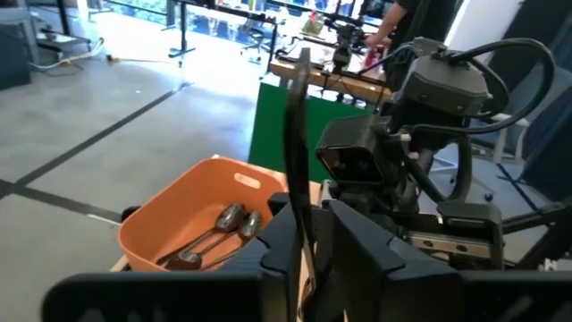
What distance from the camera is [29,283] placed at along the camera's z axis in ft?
3.986

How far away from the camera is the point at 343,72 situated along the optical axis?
1.914 meters

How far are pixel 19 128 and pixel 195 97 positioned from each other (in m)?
1.503

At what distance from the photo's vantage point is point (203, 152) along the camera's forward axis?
7.571 ft

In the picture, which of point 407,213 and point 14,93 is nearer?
point 407,213

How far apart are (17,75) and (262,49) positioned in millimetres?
2888

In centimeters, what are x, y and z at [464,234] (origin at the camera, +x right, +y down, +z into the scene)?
(11.6, 4.6, 18.9)

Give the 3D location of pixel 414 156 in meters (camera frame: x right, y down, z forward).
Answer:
(0.109, -0.007, 0.252)

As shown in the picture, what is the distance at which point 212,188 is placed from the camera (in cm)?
62.5

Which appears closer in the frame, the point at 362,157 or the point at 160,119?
the point at 362,157

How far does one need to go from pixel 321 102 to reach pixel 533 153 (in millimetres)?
2418

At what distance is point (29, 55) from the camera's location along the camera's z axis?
2825mm

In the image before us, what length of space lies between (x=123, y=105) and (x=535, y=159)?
154.69 inches

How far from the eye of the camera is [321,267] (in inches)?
7.56

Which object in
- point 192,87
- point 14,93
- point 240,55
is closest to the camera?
point 14,93

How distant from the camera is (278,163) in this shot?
7.163ft

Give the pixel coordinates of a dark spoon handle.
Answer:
(295,170)

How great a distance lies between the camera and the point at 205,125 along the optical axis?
2686 mm
